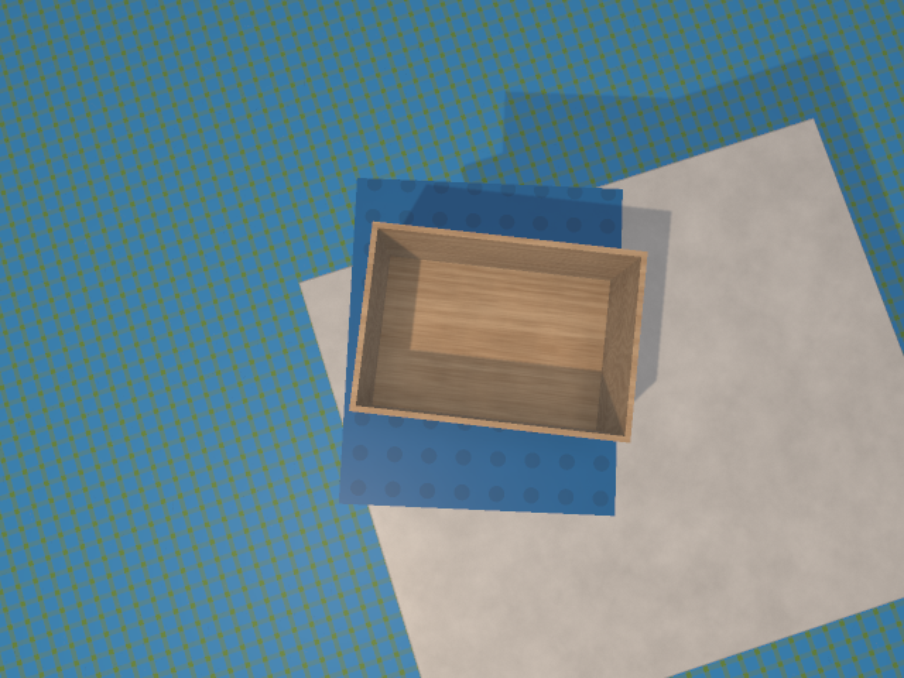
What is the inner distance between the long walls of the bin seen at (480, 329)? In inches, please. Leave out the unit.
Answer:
7.5
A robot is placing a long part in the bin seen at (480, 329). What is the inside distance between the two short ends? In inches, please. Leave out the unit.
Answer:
11.1
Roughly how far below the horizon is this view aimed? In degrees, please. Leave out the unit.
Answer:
85
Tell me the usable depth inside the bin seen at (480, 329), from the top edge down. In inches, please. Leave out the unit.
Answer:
6.0
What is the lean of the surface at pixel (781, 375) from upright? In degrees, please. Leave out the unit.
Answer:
90
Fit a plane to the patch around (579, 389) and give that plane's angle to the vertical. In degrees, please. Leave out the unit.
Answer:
90
